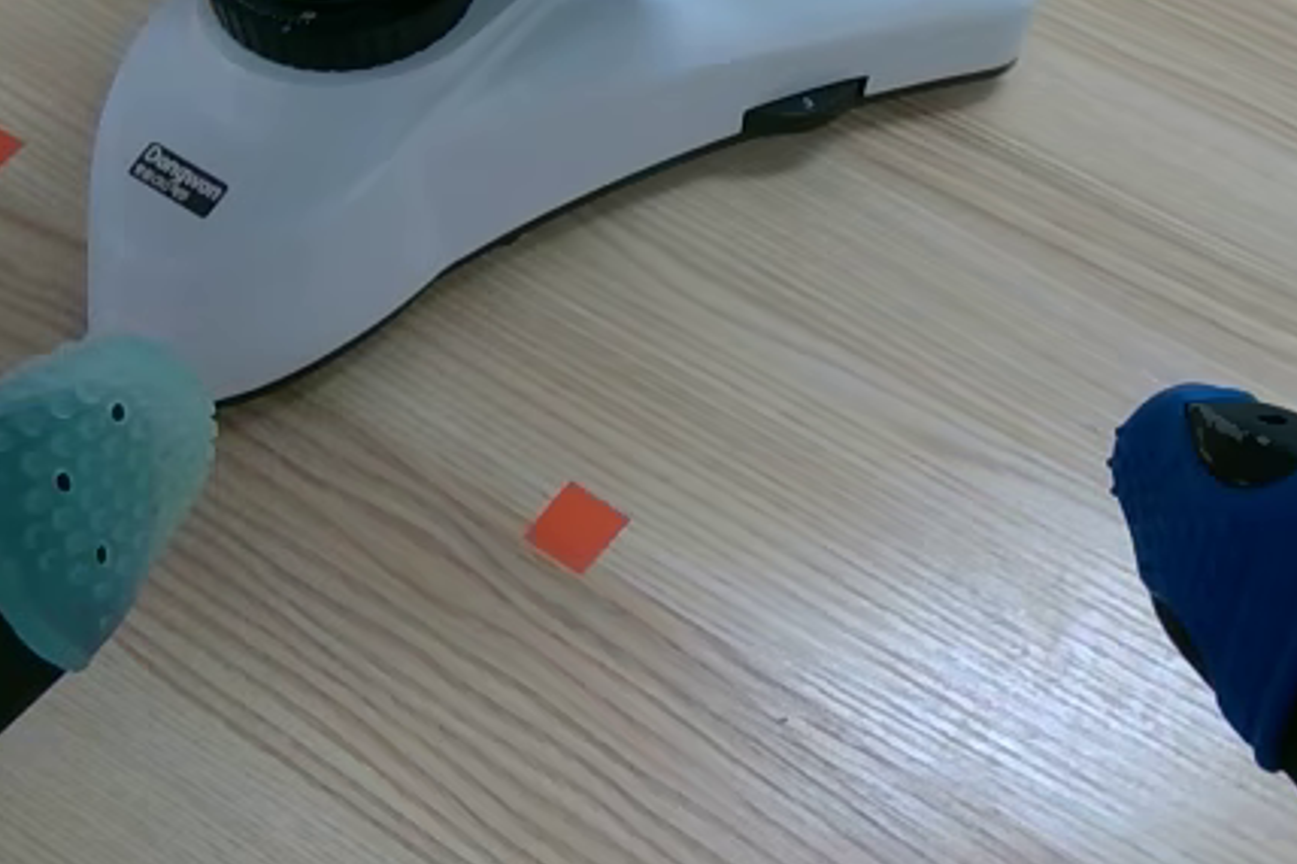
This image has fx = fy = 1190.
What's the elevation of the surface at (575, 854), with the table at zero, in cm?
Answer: Its height is 0.0 cm.
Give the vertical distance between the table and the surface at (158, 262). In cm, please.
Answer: It's 4.8 cm up.
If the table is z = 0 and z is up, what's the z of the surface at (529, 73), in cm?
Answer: Its height is 6.0 cm.
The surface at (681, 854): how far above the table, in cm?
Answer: It's 0.0 cm up.
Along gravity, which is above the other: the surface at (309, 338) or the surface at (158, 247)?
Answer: It's the surface at (158, 247).
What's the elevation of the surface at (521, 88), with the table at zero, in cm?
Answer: It's 5.9 cm up.
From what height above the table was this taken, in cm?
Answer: The camera is at 27.7 cm.
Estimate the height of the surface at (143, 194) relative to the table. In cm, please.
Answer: It's 5.4 cm up.
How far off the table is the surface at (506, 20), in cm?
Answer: It's 6.8 cm up.
